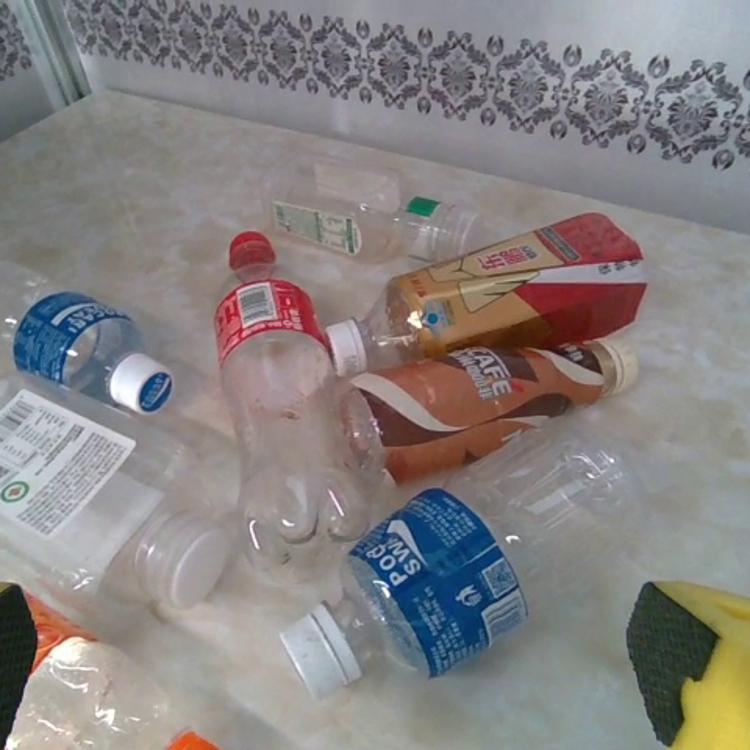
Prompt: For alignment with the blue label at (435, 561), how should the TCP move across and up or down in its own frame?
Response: right 1.6 in, then down 3.6 in

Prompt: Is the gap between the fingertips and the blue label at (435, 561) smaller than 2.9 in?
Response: no

